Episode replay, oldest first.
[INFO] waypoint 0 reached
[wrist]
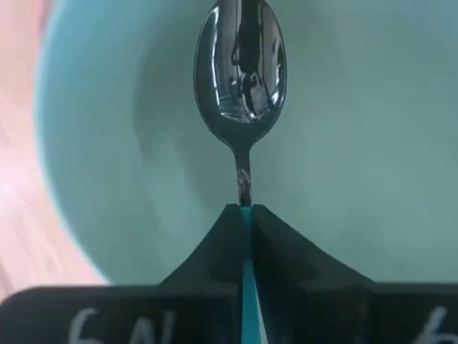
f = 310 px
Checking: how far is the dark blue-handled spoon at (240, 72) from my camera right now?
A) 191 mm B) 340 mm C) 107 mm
C
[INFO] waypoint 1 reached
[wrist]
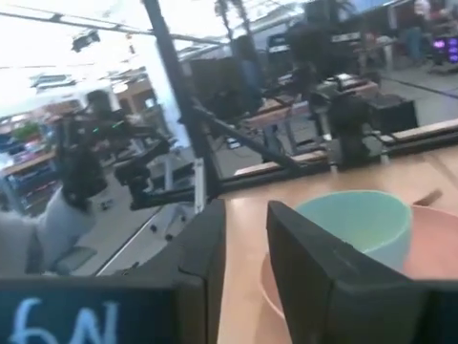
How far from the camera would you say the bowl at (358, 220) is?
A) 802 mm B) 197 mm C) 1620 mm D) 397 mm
D
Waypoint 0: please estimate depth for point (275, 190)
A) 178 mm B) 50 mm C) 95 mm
A
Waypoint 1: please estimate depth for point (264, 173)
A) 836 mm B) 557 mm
A
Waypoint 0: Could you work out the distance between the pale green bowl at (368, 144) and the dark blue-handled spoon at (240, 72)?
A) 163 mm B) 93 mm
B
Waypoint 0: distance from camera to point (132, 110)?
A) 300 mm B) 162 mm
B
